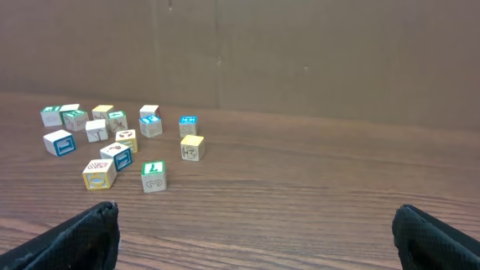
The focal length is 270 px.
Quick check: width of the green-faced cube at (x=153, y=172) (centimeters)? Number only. 3.1
